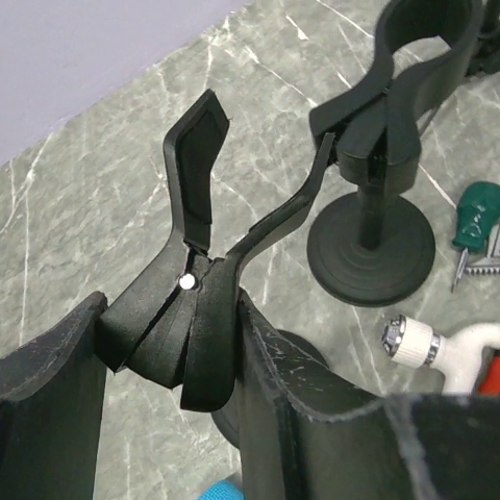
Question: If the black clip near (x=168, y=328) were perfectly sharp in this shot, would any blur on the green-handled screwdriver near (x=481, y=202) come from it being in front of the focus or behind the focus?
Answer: Behind the focus.

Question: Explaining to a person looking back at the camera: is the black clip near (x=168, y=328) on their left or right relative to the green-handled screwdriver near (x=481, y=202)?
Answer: Right.

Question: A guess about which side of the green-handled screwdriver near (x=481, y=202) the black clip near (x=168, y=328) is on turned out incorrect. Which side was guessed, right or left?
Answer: Right.

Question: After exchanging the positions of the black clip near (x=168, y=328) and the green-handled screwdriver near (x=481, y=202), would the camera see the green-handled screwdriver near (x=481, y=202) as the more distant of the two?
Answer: No.

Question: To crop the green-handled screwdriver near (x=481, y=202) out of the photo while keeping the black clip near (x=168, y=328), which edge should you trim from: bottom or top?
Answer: Top.

